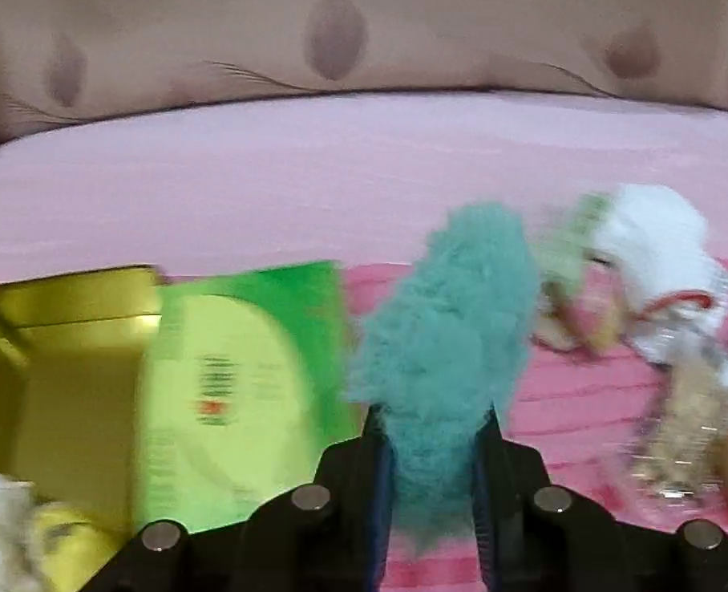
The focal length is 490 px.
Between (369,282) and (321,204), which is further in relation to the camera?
(321,204)

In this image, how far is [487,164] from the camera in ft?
1.199

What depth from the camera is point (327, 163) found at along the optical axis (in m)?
0.376

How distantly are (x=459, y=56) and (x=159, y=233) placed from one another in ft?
0.957

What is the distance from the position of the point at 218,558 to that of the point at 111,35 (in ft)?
1.565

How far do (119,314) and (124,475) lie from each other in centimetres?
10.5

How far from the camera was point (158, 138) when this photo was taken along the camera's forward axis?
0.417 meters

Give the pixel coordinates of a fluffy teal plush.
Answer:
(445, 343)

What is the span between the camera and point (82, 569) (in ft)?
0.566

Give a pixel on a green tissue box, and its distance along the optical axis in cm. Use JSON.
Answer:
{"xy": [246, 391], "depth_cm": 19.4}

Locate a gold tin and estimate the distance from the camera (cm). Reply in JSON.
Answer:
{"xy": [30, 423], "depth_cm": 25.6}

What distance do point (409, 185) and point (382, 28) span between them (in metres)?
0.150

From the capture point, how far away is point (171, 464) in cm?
17.7

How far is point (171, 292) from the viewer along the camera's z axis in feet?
0.755

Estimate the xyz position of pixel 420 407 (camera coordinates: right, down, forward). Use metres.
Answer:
(0.013, 0.027, 0.116)

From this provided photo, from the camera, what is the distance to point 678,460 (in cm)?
20.2

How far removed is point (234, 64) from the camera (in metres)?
0.406

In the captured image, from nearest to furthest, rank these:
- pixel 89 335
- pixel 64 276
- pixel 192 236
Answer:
1. pixel 64 276
2. pixel 89 335
3. pixel 192 236

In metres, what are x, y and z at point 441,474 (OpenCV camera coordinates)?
(0.017, 0.042, 0.109)

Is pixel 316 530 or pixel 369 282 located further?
pixel 369 282
